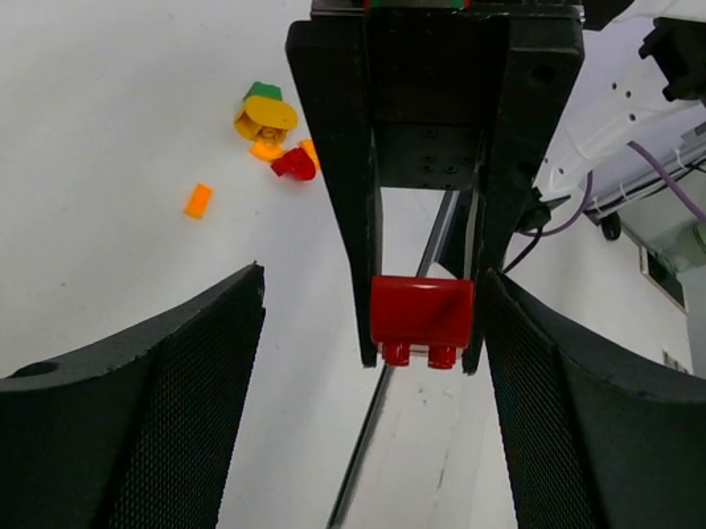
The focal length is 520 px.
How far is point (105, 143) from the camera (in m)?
0.460
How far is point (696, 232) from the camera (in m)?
1.052
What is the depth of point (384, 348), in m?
0.178
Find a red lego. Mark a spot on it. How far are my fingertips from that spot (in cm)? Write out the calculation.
Where the fingertips would meet: pixel (370, 276), depth ≈ 14.9 cm
Red lego: pixel (417, 311), depth ≈ 16.8 cm
Ahead = object depth − fingertip depth = 16.8 − 14.9 = 1.9 cm
Right of the fingertips ≈ 1.4 cm
Down from the fingertips ≈ 1.4 cm
Distance = √(ahead² + right² + down²) = √(1.9² + 1.4² + 1.4²) = 2.7 cm
